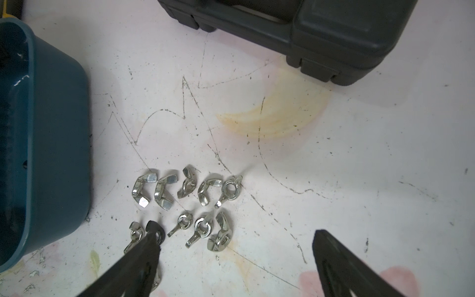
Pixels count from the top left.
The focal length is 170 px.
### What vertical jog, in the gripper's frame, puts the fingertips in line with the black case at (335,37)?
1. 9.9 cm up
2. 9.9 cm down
1

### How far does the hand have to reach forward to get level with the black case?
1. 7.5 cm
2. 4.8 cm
1

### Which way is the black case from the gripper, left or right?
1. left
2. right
2

